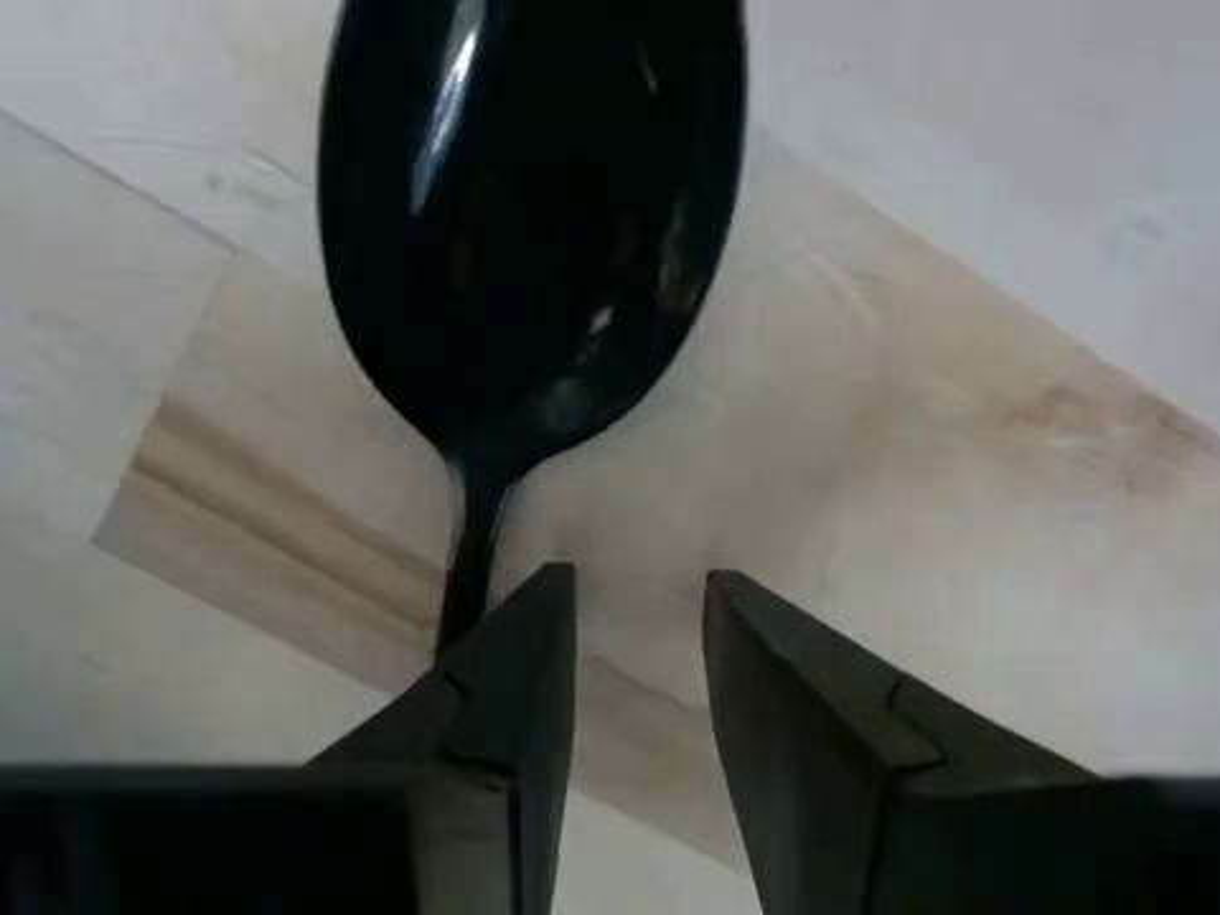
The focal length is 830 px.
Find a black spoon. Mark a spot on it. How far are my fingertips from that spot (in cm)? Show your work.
Where the fingertips would meet: pixel (646, 602), depth: about 10.9 cm
Black spoon: pixel (527, 230), depth: about 9.3 cm
Forward = object depth - fingertip depth = 9.3 - 10.9 = -1.6 cm
Right of the fingertips: about -1.5 cm
Down from the fingertips: about -4.5 cm
Straight-line distance = sqrt(forward^2 + right^2 + down^2) = sqrt((-1.6)^2 + (-1.5)^2 + (-4.5)^2) = 5.0 cm
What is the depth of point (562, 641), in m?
0.08
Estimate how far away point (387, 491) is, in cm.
10.7
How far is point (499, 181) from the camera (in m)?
0.09
